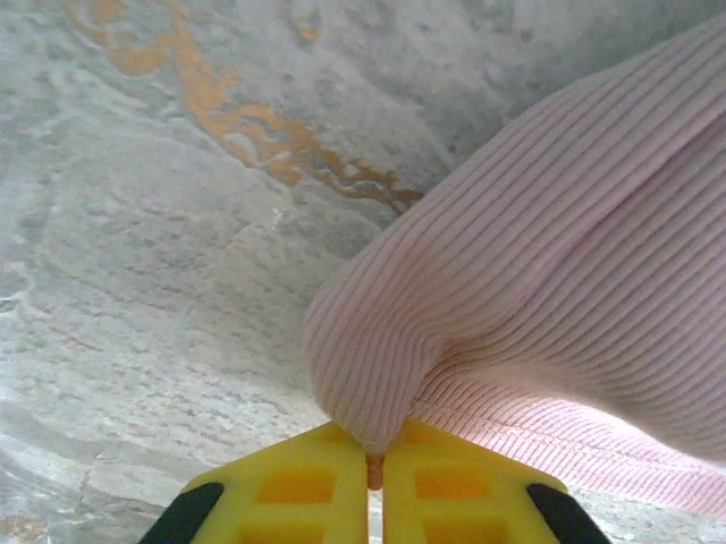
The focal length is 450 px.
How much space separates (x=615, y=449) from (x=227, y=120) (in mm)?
102

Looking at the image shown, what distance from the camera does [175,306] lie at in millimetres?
88

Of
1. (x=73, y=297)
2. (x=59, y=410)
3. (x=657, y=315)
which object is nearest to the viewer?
(x=657, y=315)

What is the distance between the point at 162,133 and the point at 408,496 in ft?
0.211

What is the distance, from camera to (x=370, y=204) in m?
0.071

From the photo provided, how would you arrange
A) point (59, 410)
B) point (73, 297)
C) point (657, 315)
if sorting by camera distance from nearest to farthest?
point (657, 315)
point (73, 297)
point (59, 410)

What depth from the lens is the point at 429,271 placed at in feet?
0.216

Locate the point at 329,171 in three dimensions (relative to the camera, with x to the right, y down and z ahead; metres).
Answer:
(-0.006, -0.016, 0.069)

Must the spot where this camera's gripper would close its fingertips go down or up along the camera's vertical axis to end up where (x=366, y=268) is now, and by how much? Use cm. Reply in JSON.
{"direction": "up", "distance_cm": 3.6}

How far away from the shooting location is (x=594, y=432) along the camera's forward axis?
9.4 cm

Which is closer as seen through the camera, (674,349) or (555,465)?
(674,349)

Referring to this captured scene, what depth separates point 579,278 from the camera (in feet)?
0.206

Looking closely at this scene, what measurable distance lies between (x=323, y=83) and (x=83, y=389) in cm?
9.4

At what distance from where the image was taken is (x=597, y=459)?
0.099 metres

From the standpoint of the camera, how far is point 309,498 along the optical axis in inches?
2.73

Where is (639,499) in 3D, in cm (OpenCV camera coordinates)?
(6.5, 5.5, 10.6)

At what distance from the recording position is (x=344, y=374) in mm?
74

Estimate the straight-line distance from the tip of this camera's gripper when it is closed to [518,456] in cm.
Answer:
3.4

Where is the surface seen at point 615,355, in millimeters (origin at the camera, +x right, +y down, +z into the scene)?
(37, 13, 67)

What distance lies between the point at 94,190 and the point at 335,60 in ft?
0.155

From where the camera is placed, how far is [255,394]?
101 millimetres

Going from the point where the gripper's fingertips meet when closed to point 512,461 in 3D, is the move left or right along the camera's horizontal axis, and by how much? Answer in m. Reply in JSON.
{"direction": "right", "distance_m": 0.021}

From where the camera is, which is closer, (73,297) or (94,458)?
(73,297)

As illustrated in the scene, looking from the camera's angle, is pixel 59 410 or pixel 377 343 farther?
pixel 59 410

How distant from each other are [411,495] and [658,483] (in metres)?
0.076

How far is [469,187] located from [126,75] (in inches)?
2.04

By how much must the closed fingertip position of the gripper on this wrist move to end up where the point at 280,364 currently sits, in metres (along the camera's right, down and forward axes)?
(-0.020, -0.016, 0.001)
